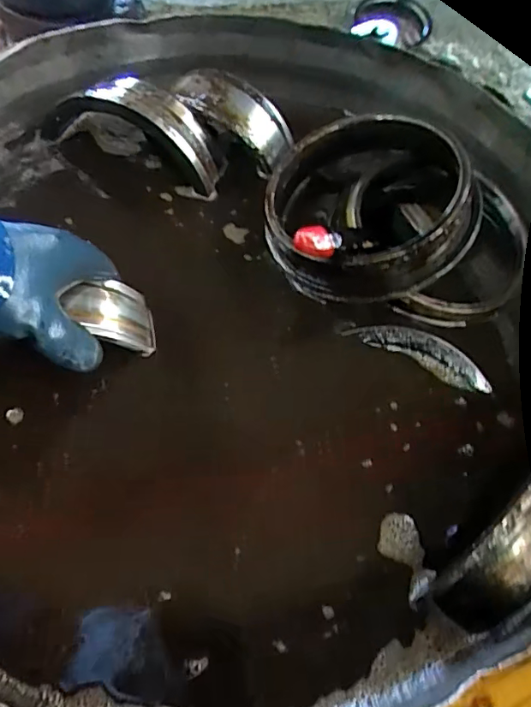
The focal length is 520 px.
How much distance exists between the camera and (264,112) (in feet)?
1.550

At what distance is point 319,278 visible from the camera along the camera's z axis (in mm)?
407

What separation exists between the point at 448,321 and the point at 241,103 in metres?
0.266

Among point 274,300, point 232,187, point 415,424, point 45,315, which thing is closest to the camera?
point 45,315

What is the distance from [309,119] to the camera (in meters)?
0.557

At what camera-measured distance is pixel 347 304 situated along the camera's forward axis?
0.413 metres

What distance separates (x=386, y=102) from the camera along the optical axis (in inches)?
19.47

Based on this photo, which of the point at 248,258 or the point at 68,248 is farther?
the point at 248,258

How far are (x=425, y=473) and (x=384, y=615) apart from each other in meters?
0.096

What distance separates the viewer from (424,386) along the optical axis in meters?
0.389

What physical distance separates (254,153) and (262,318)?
0.540 feet

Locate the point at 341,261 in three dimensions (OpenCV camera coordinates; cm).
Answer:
(5.6, -6.8, 38.2)

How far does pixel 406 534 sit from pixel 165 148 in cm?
37.6

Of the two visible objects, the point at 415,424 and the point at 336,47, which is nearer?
the point at 415,424

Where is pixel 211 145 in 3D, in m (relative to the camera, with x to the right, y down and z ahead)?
(-0.050, -0.197, 0.485)

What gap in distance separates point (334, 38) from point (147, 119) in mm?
195

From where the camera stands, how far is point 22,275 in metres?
0.322

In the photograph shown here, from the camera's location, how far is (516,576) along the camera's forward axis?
0.285 metres

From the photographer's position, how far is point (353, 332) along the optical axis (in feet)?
1.335

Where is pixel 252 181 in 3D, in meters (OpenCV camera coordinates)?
(-0.012, -0.159, 0.474)

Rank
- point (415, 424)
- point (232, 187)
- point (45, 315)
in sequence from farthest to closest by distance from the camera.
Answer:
point (232, 187), point (415, 424), point (45, 315)

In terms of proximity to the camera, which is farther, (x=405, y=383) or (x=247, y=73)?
(x=247, y=73)

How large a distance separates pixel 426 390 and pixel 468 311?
0.077 m
